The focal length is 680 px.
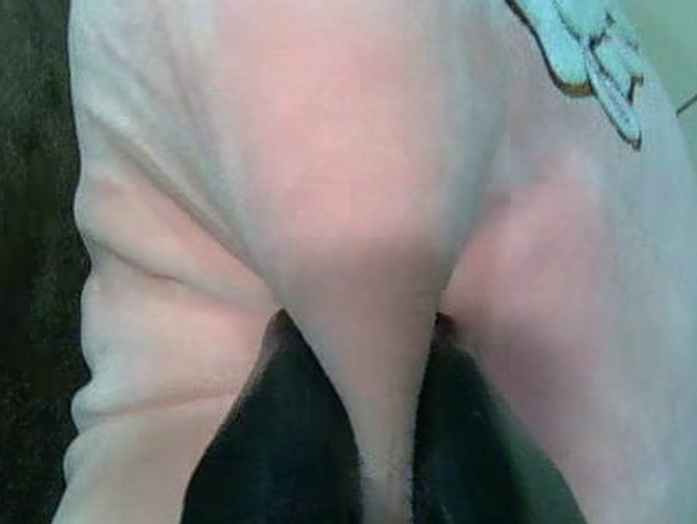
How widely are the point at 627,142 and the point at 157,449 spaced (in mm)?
103

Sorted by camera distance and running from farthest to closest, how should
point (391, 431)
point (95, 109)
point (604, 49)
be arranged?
1. point (604, 49)
2. point (95, 109)
3. point (391, 431)

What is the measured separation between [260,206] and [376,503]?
36 millimetres

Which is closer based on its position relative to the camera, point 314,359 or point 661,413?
point 314,359

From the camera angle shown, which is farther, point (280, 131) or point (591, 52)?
point (591, 52)

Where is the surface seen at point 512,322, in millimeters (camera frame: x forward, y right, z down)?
(104, 25, 9)

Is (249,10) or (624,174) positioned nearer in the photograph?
(249,10)

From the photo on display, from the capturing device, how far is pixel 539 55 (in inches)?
4.62

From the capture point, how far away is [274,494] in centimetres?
6.0

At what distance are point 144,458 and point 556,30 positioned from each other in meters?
0.100

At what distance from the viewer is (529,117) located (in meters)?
0.116

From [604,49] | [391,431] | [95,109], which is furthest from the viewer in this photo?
[604,49]

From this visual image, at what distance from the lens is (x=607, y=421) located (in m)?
0.114

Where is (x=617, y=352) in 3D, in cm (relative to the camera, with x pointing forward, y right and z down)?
(11.7, 4.5, 1.5)

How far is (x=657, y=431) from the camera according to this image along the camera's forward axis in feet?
0.397

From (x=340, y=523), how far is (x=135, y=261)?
6.4 centimetres

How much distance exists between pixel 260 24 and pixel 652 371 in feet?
0.292

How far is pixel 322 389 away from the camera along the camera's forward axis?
0.069 meters

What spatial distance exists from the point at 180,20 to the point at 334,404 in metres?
0.056

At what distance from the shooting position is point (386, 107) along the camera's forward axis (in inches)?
3.07

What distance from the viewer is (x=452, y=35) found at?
88mm

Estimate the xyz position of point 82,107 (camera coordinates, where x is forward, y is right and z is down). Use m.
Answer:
(0.110, -0.044, -0.025)

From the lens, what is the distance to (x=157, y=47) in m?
0.094
